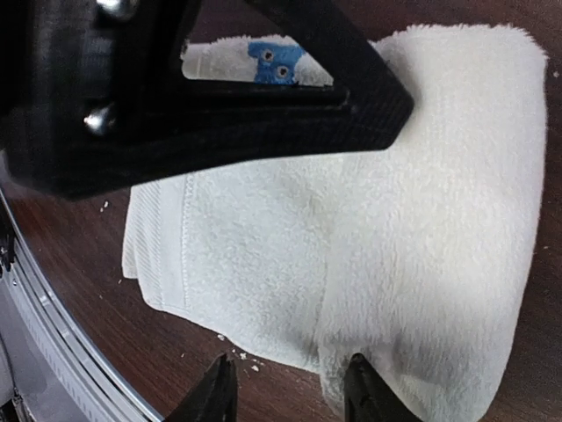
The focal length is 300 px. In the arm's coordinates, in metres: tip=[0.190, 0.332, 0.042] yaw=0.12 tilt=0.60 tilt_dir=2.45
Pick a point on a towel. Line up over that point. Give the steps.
Towel: at (391, 255)
Going straight down, the gripper lands at: (308, 348)
Gap right in the picture ≈ 0.030 m
Gap up in the picture ≈ 0.040 m
Picture right, in the arm's axes = (cos(yaw), sin(yaw)) = (cos(0.12), sin(0.12)) = (0.993, 0.120)
Picture up, in the arm's axes = (-sin(yaw), cos(yaw)) = (-0.120, 0.993)
Move = gap right × picture right + gap up × picture up = 0.030 × (0.993, 0.120) + 0.040 × (-0.120, 0.993) = (0.025, 0.043) m
Goal = tip + move = (0.190, 0.332) + (0.025, 0.043) = (0.215, 0.375) m
Length of the move = √(0.025² + 0.043²) = 0.050 m
Already lined up (within 0.02 m)? 0.050 ≥ 0.02, so no
